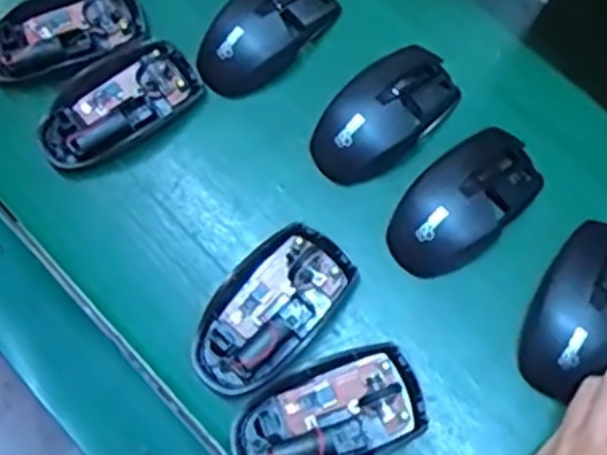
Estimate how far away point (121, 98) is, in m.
0.479
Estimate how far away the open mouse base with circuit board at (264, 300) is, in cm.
44.1
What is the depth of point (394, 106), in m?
0.465
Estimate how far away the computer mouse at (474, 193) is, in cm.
46.1
